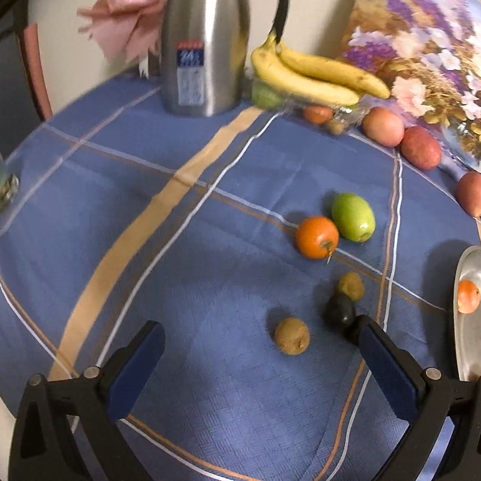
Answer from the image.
Q: Would turning the camera right reduce the error in centring the orange at x=316, y=239?
A. no
B. yes
A: B
Q: If a spotlight crossed the photo starting at the left edge, would it light the orange at x=316, y=239 after or before lighting the centre?
A. after
B. before
A: A
